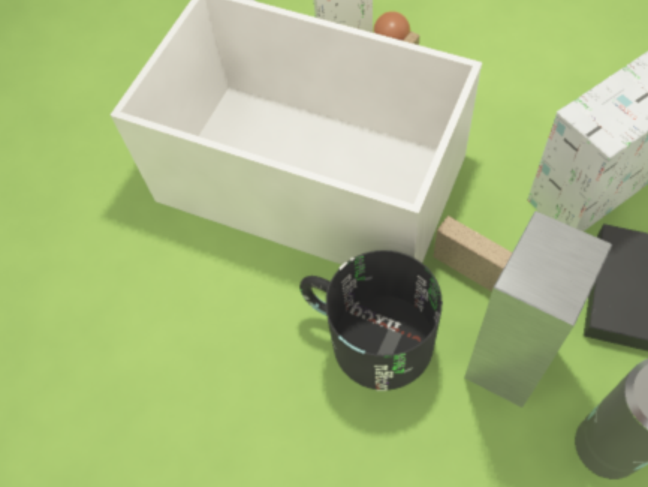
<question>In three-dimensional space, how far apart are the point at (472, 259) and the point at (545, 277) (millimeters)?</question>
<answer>Approximately 164 millimeters.</answer>
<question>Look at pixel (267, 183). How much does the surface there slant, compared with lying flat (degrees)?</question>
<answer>Approximately 90°.</answer>
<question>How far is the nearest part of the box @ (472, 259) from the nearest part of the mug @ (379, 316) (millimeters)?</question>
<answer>Approximately 50 millimeters.</answer>
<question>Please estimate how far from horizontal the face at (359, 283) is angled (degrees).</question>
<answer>Approximately 89°.</answer>
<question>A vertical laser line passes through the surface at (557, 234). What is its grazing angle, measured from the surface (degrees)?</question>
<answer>Approximately 90°.</answer>
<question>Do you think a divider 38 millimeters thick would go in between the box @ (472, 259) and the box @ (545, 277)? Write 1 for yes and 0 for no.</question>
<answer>0</answer>
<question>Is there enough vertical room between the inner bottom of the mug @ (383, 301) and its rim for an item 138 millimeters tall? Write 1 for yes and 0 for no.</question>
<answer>0</answer>
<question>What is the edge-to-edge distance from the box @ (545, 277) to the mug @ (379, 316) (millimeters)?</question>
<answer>Approximately 30 millimeters.</answer>
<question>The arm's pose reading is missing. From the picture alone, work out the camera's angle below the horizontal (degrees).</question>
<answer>Approximately 59°.</answer>
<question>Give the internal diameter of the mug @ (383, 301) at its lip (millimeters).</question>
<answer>Approximately 86 millimeters.</answer>
